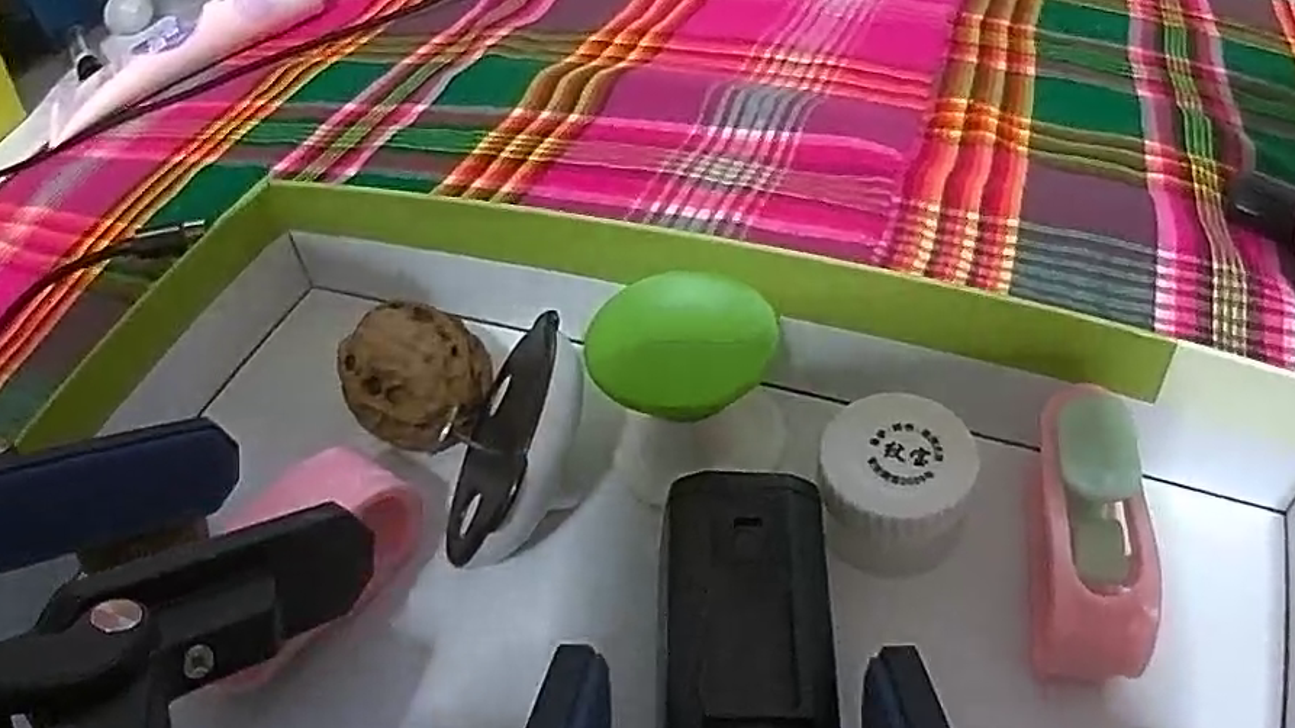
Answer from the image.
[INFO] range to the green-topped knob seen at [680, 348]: 14.7 cm
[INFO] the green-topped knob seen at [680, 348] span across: 3.2 cm
